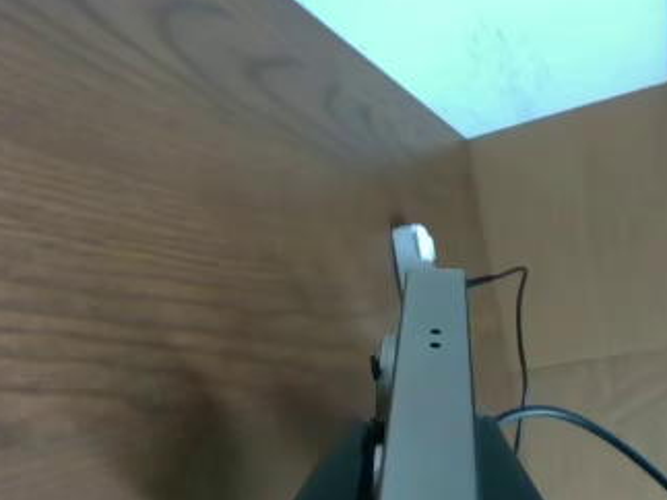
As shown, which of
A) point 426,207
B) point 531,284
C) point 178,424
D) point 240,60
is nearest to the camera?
point 178,424

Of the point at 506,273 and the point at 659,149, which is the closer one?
the point at 659,149

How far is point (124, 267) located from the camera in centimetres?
38.1

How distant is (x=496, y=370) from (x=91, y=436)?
77.1cm

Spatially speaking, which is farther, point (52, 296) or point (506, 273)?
point (506, 273)

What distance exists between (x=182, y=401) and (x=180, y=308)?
0.053 meters

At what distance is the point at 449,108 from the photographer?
1006mm

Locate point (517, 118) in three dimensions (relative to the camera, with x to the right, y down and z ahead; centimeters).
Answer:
(30.8, -22.0, 108.6)

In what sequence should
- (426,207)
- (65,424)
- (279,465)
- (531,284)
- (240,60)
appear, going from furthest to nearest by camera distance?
(531,284) > (426,207) > (240,60) > (279,465) > (65,424)

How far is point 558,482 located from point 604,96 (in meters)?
0.621

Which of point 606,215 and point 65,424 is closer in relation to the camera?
point 65,424

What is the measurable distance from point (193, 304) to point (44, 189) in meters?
0.116

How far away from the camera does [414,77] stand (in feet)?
2.869

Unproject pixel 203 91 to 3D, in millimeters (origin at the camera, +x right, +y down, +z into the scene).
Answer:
(-89, -111, 480)

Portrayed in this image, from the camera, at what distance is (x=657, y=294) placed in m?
0.974

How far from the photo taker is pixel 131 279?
0.383 m

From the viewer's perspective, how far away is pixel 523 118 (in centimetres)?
108.9

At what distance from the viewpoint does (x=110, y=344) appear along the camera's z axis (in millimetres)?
361

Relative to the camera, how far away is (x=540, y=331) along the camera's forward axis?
1066 millimetres

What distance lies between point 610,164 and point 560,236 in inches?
5.53

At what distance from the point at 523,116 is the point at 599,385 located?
17.68 inches

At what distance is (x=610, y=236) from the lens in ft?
3.330

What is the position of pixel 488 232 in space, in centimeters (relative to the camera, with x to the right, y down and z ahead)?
(26.5, -3.0, 112.0)
